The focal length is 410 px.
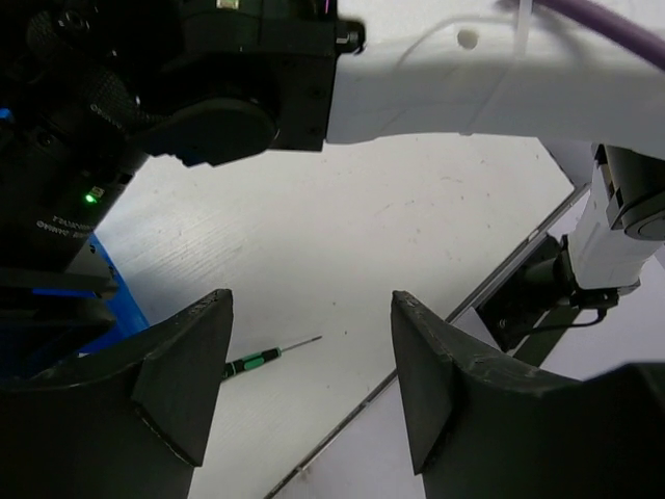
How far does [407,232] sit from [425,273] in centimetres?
5.7

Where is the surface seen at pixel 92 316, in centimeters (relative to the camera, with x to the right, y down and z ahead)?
(-12.7, 3.5, 22.2)

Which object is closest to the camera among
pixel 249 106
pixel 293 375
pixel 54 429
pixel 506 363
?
pixel 54 429

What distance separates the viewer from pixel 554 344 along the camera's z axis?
1.849ft

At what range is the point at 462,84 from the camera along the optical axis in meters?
0.155

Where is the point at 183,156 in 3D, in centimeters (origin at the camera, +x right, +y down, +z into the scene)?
(-5.7, -3.9, 16.3)

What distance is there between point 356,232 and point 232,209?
150 mm

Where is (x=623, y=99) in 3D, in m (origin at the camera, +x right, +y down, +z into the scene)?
(0.121, -0.062, 0.163)

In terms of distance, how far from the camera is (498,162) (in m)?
0.629

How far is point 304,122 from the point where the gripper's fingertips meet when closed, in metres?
0.070

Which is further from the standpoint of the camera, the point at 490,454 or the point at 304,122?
the point at 304,122

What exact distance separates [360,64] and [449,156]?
488 millimetres

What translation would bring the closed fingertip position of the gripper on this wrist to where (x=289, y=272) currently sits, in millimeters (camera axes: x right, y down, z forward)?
(-33, 5, 299)

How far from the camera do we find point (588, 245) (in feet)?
1.189

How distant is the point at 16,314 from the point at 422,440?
0.601 ft

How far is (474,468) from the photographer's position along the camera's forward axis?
6.8cm

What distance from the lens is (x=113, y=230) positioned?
1.291 feet

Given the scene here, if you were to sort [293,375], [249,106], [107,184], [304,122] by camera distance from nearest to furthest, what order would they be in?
[249,106], [304,122], [107,184], [293,375]

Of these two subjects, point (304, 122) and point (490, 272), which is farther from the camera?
point (490, 272)

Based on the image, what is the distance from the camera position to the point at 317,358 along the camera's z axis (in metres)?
0.431

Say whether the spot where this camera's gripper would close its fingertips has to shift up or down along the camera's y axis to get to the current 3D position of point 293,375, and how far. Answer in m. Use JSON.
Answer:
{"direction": "down", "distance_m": 0.108}

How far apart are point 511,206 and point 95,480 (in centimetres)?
64.0

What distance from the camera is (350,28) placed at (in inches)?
5.50

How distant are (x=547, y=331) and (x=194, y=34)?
578 millimetres

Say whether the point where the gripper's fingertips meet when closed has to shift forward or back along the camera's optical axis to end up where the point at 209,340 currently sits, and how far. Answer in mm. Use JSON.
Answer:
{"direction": "back", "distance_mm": 30}

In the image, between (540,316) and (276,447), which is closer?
(276,447)

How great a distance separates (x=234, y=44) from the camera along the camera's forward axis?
132mm
